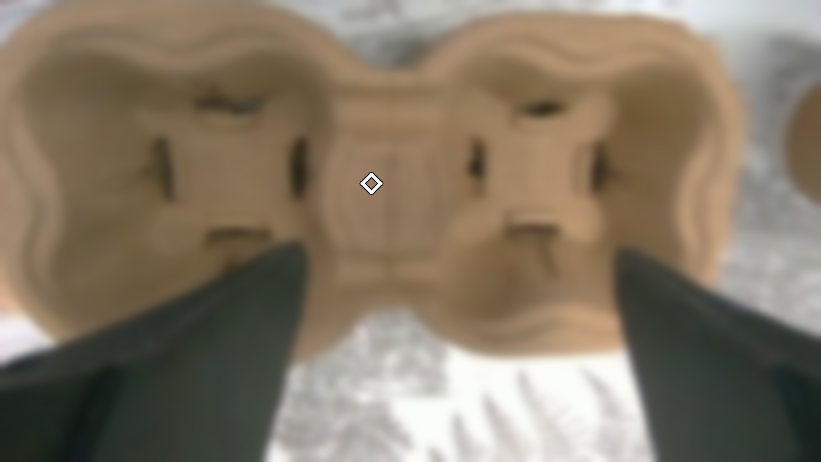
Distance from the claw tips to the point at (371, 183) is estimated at 3.4 cm.
